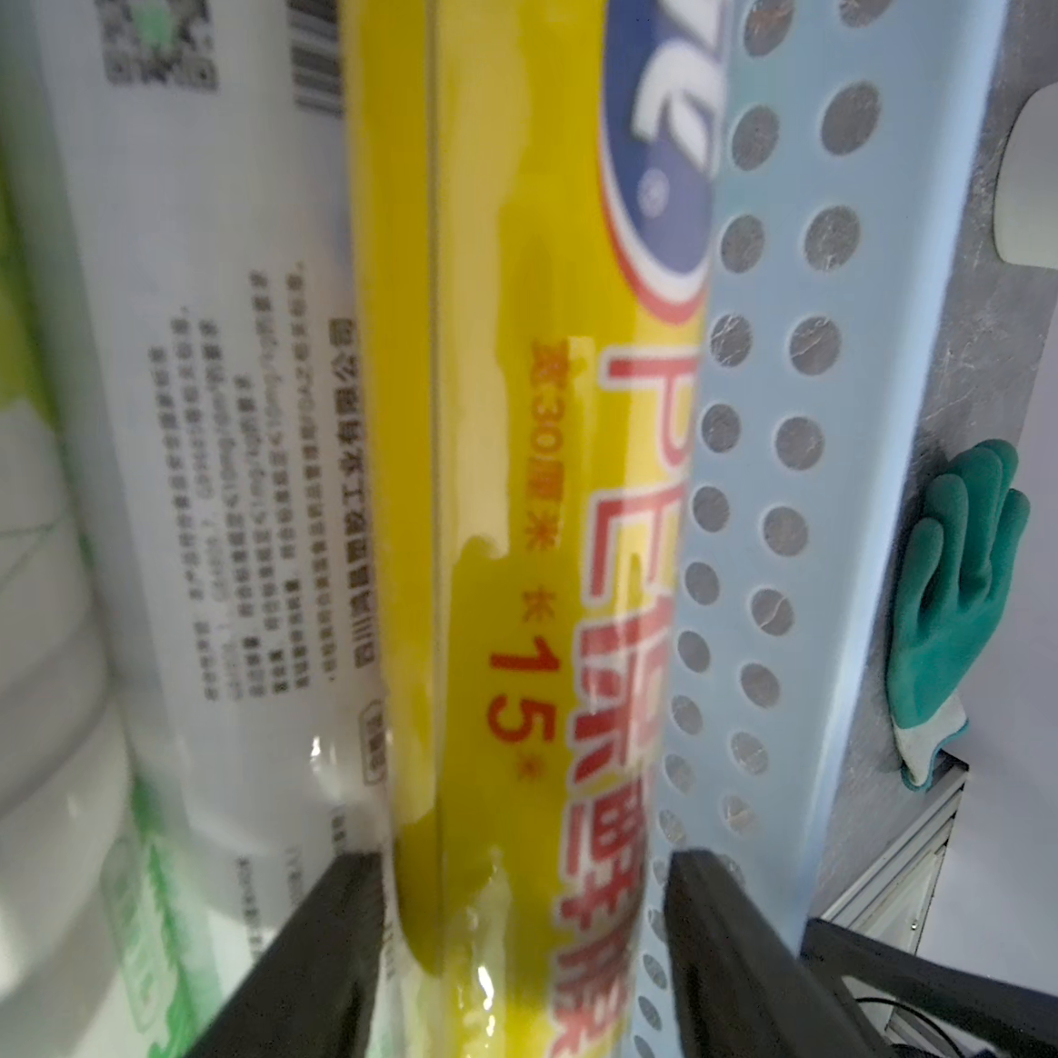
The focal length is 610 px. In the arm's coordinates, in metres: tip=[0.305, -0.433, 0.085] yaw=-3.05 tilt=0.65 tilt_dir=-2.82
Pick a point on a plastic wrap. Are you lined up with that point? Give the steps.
Plastic wrap: at (538, 115)
Where the gripper would land if it went straight down: (510, 883)
Offset right in the image ≈ -0.008 m (as if seen from straight overhead; perspective puts the point's pixel right of the landing spot)
Offset up in the image ≈ 0.093 m
Image right, in the arm's axes = (cos(yaw), sin(yaw)) = (cos(-3.05), sin(-3.05)) = (-0.996, -0.091)
Image up, in the arm's axes = (-sin(yaw), cos(yaw)) = (0.091, -0.996)
Move = offset right · image right + offset up · image up = -0.008 · (-0.996, -0.091) + 0.093 · (0.091, -0.996) = (0.016, -0.092) m
Goal = tip + move = (0.305, -0.433) + (0.016, -0.092) = (0.321, -0.525) m
Distance to move = √(0.016² + (-0.092)²) = 0.093 m
Lined up (within 0.02 m)? 0.093 ≥ 0.02, so no
